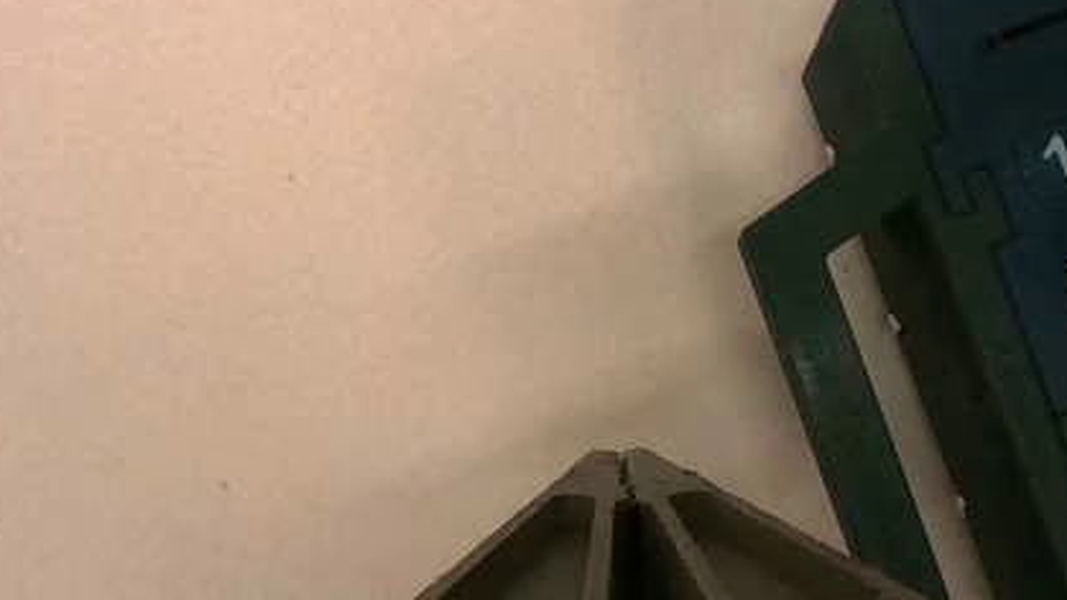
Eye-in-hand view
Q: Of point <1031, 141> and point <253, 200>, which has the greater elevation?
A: Point <1031, 141>.
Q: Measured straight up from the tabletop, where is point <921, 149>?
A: 3.4 inches.
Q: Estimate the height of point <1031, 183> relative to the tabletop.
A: 3.4 inches.
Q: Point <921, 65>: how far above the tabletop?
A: 3.4 inches.
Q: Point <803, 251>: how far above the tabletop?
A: 3.4 inches.
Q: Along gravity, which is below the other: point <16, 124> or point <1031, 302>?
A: Point <16, 124>.
